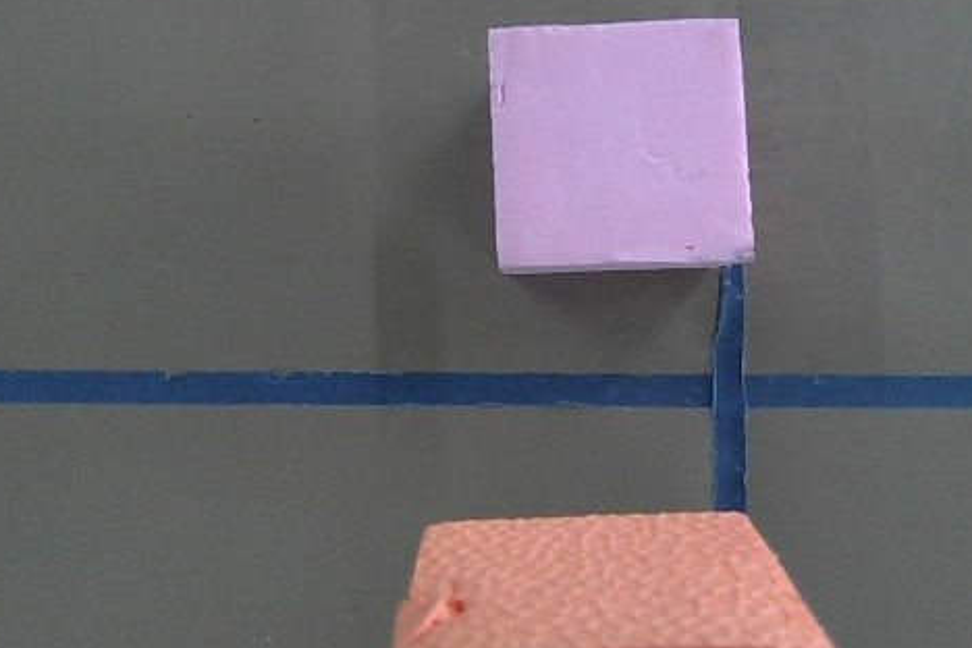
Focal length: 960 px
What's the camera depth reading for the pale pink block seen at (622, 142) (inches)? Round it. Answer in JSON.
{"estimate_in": 9}
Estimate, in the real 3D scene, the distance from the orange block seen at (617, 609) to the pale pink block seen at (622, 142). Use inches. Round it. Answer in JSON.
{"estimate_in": 5}
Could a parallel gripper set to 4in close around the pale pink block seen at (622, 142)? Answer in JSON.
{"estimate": true}
